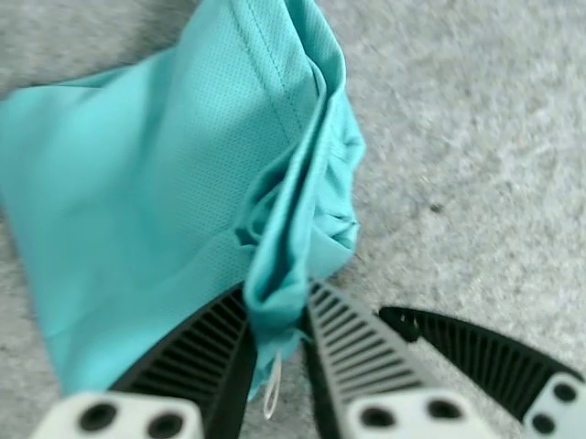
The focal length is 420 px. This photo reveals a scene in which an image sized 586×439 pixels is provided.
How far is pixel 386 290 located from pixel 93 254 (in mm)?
136

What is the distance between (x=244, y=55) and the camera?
14.8cm

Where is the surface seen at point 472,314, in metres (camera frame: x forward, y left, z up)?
(0.211, -0.094, -0.049)

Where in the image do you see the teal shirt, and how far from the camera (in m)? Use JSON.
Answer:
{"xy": [157, 182], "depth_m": 0.168}

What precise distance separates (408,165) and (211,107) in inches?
3.77

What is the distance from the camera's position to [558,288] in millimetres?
214

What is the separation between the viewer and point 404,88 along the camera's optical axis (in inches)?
7.42

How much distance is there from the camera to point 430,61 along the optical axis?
0.19 m

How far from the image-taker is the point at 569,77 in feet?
0.64

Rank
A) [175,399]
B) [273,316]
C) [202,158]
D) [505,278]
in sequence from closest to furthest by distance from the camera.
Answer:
[175,399] → [273,316] → [202,158] → [505,278]

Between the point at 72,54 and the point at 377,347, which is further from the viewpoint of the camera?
the point at 72,54

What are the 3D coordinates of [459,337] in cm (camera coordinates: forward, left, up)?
(13.0, -5.4, -3.8)

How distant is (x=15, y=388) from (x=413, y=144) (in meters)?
0.22

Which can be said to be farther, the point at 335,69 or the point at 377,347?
the point at 335,69

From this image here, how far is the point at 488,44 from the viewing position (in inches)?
7.43

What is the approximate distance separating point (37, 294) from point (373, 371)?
164 millimetres

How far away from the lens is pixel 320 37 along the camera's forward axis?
0.484 ft

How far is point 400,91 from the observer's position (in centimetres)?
18.9
